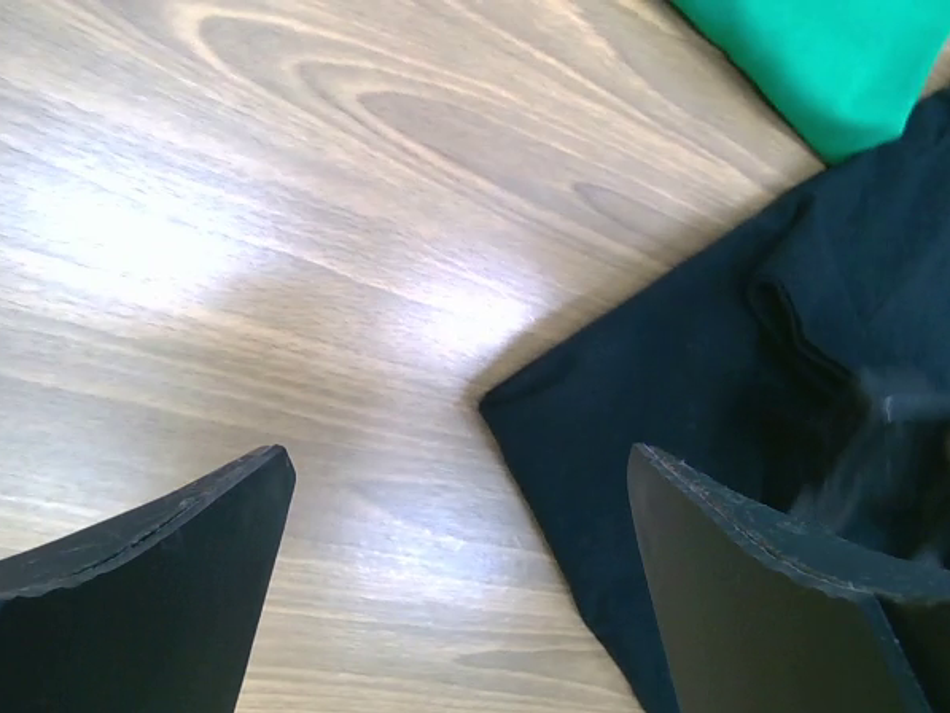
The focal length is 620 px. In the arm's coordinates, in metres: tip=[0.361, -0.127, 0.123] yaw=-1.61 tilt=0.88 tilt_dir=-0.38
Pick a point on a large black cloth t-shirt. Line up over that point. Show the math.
Large black cloth t-shirt: pixel (858, 271)
Where the gripper would land: (370, 412)
Error right in the picture ≈ 0.250 m
Error up in the picture ≈ 0.062 m
Picture right, in the arm's axes = (cos(yaw), sin(yaw)) = (cos(-1.61), sin(-1.61)) = (-0.039, -0.999)
Picture up, in the arm's axes = (-sin(yaw), cos(yaw)) = (0.999, -0.039)
Move = error right × picture right + error up × picture up = 0.250 × (-0.039, -0.999) + 0.062 × (0.999, -0.039) = (0.052, -0.252) m
Goal = tip + move = (0.361, -0.127) + (0.052, -0.252) = (0.413, -0.379) m
Distance to move = √(0.052² + (-0.252)²) = 0.257 m
Already lined up (within 0.02 m)? 0.257 ≥ 0.02, so no
